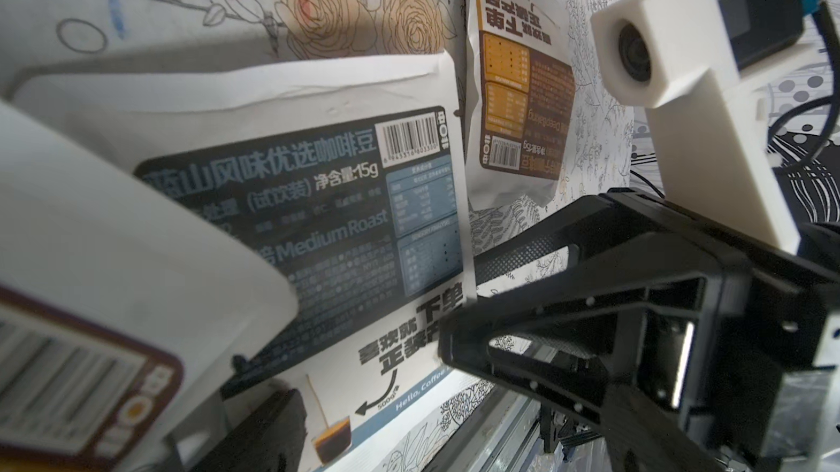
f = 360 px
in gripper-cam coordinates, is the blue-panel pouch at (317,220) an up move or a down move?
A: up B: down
A
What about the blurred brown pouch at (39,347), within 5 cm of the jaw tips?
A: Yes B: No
B
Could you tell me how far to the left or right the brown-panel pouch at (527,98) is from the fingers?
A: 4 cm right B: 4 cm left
A
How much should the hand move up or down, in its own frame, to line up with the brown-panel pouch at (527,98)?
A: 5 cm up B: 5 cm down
A
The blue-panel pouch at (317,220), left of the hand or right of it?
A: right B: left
B
